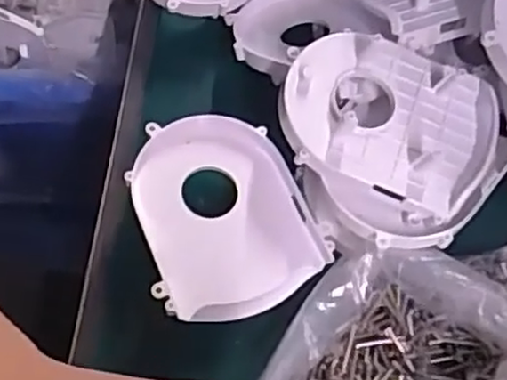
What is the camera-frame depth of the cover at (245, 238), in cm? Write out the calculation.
Opposite edges: (146, 125), (331, 261)
Physical size parallel to the image plane ≈ 9.5 cm
Apparent size = √((331 − 146)² + (261 − 125)²) = 230 px
Focal length ≈ 700 px
Depth = focal length × physical size ÷ apparent size = 700 × 9.5 ÷ 230 = 28.9 cm
